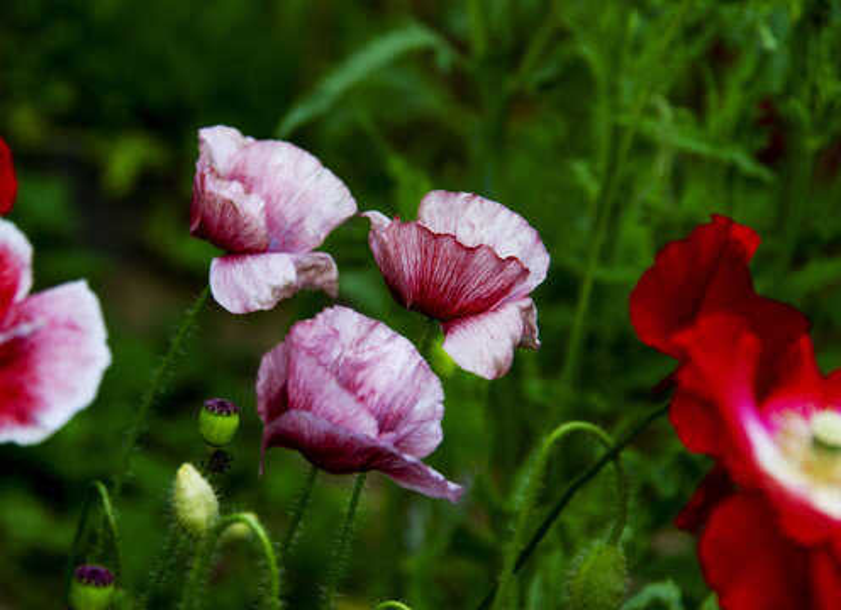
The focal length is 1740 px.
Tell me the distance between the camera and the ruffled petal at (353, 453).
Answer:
0.452m
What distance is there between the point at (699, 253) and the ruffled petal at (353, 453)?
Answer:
0.115m
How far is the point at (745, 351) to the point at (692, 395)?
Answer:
0.019m
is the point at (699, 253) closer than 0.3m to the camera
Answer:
no
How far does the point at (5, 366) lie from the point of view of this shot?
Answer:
0.430m
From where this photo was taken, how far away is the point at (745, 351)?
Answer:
0.446m
